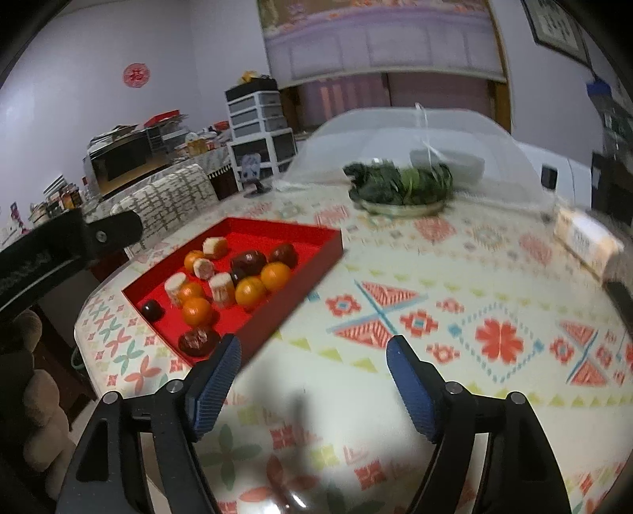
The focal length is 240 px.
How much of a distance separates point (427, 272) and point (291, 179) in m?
0.47

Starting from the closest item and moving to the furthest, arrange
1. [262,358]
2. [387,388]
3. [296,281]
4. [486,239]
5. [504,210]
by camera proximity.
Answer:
[387,388], [262,358], [296,281], [486,239], [504,210]

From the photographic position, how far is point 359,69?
105.2 cm

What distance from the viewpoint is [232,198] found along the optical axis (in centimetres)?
65.0

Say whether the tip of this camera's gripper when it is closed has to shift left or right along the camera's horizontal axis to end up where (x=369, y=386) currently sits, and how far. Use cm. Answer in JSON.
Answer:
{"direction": "right", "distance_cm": 4.2}

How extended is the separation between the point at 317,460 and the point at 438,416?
108 mm

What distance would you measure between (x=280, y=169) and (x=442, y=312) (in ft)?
4.94

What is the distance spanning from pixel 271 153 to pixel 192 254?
4.312 feet

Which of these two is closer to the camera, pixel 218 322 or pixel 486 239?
pixel 218 322

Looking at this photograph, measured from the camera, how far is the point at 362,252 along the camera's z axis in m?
0.32

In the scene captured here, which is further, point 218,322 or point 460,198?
point 460,198

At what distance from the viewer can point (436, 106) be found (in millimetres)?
1091

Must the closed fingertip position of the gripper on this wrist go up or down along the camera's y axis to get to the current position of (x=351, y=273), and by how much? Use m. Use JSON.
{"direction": "up", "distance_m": 0.035}

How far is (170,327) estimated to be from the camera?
0.24m

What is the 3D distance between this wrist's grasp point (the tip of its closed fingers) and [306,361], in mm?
76

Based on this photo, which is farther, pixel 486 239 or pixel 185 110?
pixel 185 110

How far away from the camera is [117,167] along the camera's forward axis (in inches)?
35.76

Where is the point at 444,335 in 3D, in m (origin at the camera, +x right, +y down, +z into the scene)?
(0.118, 0.055, 0.189)

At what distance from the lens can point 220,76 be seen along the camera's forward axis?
141.1cm

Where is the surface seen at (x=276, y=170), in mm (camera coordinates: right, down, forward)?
(-235, -669, 1471)

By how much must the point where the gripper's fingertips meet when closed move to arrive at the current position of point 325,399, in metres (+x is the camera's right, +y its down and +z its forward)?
(0.008, 0.058, 0.034)

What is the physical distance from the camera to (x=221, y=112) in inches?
64.17

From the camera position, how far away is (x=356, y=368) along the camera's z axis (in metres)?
0.18

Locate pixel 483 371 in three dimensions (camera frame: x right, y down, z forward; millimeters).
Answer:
(139, 80, 150)

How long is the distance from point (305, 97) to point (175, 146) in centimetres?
102.3

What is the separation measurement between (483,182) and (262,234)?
1.485ft

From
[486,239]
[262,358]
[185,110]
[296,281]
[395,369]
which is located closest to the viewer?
[395,369]
